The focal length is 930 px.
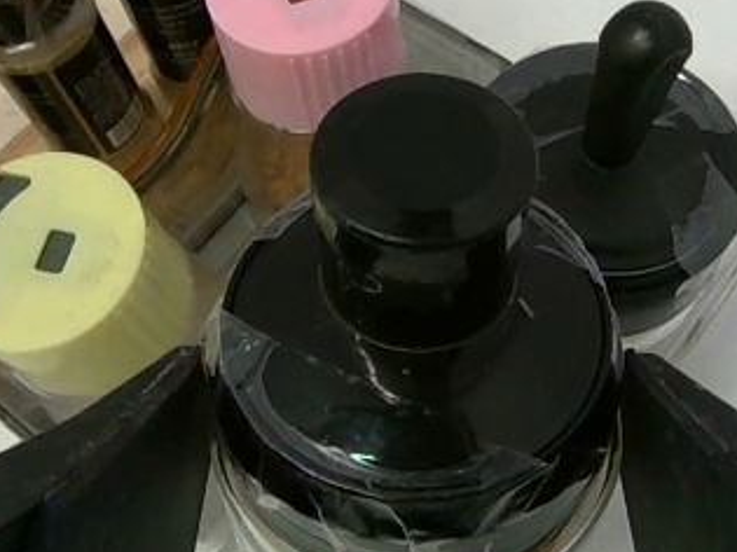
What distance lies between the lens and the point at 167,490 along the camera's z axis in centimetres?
12.3

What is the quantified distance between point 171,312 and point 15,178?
4.4 centimetres

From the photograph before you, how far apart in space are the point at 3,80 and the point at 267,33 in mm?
102

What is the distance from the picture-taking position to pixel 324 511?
0.399 ft

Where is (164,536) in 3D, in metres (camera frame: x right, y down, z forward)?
(-0.026, 0.034, 0.121)

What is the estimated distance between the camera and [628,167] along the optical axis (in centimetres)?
18.4

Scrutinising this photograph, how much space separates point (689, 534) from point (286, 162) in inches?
6.70

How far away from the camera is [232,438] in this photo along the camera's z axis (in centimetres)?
12.9

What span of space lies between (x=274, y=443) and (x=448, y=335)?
27mm

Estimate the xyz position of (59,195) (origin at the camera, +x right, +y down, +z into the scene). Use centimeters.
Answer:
(-6.6, -1.7, 19.9)

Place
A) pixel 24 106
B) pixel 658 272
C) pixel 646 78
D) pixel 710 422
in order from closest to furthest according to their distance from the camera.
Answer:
pixel 710 422, pixel 646 78, pixel 658 272, pixel 24 106

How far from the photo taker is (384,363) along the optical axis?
0.394 feet

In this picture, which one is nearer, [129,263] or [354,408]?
[354,408]

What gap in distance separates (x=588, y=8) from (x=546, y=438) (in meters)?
0.259

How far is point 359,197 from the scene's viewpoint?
0.331ft

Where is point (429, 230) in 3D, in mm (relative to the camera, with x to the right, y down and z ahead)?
(7, -5, 98)

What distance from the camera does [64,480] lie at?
0.094 meters

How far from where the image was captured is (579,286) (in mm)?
131

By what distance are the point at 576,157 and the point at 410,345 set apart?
8.6 centimetres

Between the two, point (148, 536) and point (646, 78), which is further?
point (646, 78)

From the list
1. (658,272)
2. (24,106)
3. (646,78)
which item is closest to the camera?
(646,78)

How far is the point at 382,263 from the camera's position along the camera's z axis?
10.2 cm

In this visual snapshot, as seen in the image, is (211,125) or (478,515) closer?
(478,515)
